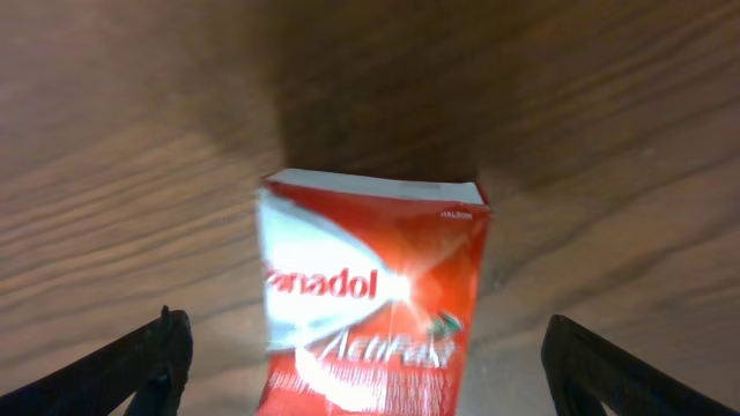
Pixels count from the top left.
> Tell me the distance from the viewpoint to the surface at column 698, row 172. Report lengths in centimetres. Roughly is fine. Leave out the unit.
13
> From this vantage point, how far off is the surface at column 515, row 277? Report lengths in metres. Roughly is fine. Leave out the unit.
0.14
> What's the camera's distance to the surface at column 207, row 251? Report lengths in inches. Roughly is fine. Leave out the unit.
6
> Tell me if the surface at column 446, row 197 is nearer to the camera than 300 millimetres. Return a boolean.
true
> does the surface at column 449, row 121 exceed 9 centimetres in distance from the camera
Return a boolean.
true
